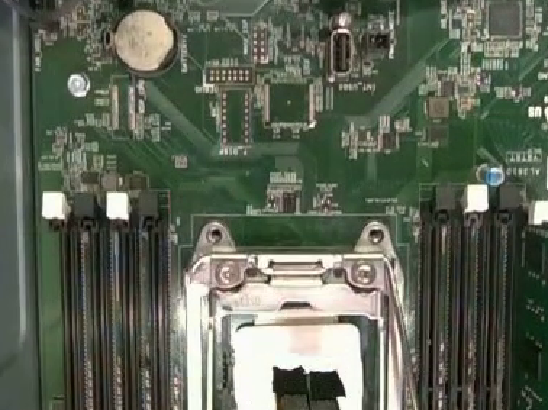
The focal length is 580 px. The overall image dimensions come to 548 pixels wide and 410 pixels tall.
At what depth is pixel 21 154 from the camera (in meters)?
0.193

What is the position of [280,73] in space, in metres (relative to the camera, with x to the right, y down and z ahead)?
(0.002, -0.046, 0.196)

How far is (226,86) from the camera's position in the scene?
19.7cm

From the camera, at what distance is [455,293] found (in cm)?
20.2

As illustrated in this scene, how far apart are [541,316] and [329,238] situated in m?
0.072

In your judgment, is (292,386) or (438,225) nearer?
(292,386)

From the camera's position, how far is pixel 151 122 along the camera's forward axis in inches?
7.80

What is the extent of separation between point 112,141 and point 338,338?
10.3 centimetres

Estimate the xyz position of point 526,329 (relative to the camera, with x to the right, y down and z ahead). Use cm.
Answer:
(8.4, 4.1, 19.2)

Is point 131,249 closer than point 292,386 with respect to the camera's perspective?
No

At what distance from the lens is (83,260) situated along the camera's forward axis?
7.94 inches

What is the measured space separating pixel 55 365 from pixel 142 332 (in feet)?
0.110

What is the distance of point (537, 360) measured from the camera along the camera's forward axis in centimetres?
18.6

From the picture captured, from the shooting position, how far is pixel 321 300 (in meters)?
0.198

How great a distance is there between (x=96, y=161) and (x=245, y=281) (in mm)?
67

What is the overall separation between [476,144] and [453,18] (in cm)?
4.4

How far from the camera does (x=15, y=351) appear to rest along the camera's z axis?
0.637 ft

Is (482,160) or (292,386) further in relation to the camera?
(482,160)

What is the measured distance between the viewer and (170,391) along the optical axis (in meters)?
0.208

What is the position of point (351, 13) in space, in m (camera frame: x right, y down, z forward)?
(0.027, -0.066, 0.194)
